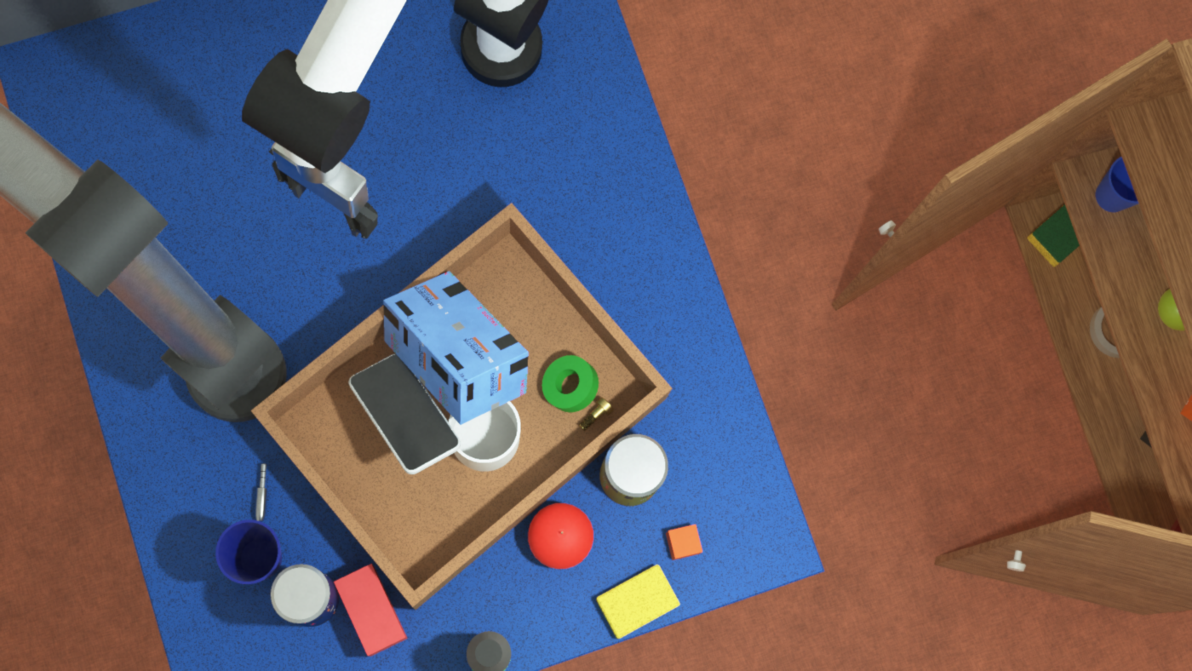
Which is the more distant of point (1095, 578) and the sponge near (637, 601)?

point (1095, 578)

Between point (31, 266) and the cup near (249, 552), how far is it? Roughly is fine.

about 1.1 metres

I'd like the distance from the camera to the cup near (249, 552). Roughly is fine.

about 2.0 metres

What's the depth to the plug near (261, 496)? Roughly is fine.

about 2.0 metres

Find the distance between the can near (304, 595) and the camera. Roughly is fine.

about 1.9 metres

Measure how far the sponge near (637, 601) and the can near (304, 595) are from each other. Roughly is fine.

about 0.4 metres

Say whether point (755, 363) sits closer to the lens than point (638, 564) does. (Y/N)

N

At what distance from the camera does point (628, 636) appear? Roughly is fine.

about 2.0 metres

